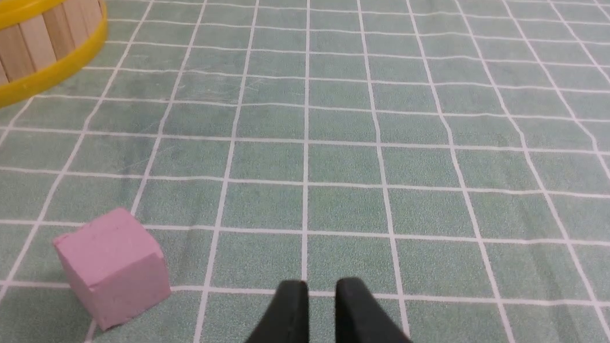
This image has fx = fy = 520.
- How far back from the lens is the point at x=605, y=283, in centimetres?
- I'd estimate 27 centimetres.
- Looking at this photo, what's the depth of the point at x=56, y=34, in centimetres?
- 37 centimetres from the camera.
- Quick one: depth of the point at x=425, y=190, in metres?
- It's roughly 0.32 metres from the lens.
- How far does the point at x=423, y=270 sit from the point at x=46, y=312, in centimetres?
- Approximately 18 centimetres.
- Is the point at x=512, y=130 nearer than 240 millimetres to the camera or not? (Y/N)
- N
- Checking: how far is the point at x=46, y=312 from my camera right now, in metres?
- The camera is 0.24 metres from the point at x=46, y=312.
